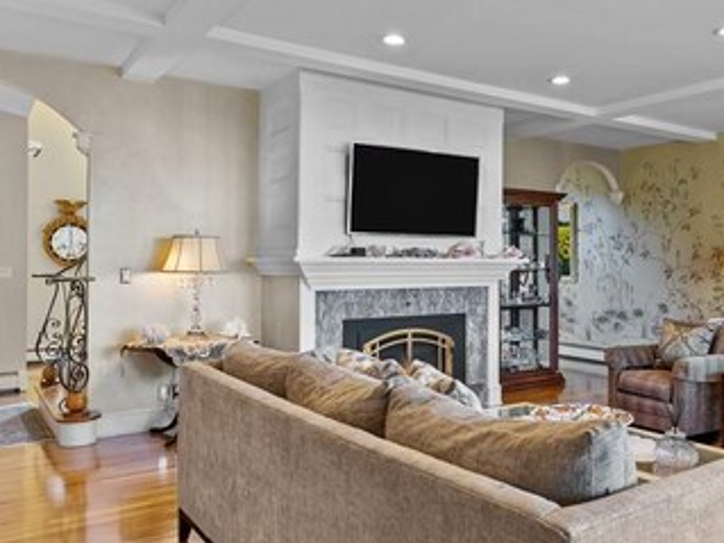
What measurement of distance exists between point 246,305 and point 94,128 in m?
1.68

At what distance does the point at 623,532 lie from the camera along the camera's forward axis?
1252 millimetres

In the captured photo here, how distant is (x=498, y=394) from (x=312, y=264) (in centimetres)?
225

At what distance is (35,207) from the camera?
28.2 ft

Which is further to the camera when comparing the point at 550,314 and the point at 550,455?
the point at 550,314

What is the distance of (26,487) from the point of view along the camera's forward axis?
4122 millimetres

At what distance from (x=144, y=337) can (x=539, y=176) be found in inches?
170

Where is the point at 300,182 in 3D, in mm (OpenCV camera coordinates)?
(-417, -644, 5136)

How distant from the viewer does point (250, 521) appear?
2.47m

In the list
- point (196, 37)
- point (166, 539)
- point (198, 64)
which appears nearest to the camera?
point (166, 539)

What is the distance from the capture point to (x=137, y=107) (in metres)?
5.26

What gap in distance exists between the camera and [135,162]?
526 centimetres

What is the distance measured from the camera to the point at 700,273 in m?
7.03

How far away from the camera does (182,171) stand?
17.8 ft

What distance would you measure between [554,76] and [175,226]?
3033mm

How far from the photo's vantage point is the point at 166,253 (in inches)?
209

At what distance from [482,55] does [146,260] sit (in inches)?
110

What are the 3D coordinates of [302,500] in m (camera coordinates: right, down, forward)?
(-0.16, 0.66, 2.08)

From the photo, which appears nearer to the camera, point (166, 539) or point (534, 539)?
point (534, 539)

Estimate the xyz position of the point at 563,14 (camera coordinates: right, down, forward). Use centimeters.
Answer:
(115, -145, 379)

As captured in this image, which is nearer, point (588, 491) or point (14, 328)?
point (588, 491)

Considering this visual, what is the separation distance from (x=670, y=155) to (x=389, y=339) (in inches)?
159

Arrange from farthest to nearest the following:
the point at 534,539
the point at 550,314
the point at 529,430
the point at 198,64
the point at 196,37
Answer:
the point at 550,314 > the point at 198,64 > the point at 196,37 > the point at 529,430 > the point at 534,539
